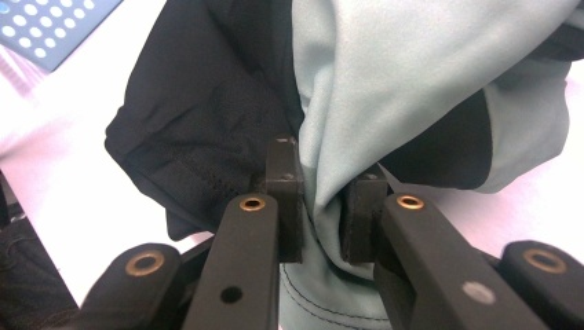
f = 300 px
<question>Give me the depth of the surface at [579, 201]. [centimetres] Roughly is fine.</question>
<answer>15 centimetres</answer>
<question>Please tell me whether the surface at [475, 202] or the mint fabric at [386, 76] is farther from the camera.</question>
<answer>The surface at [475, 202]</answer>
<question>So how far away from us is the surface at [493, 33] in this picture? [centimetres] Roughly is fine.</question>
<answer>6 centimetres</answer>
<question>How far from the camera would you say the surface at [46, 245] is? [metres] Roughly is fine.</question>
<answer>0.25 metres</answer>
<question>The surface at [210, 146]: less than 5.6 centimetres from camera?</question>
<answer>No</answer>
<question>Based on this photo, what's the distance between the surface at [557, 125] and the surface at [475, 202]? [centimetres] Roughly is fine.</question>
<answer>8 centimetres</answer>
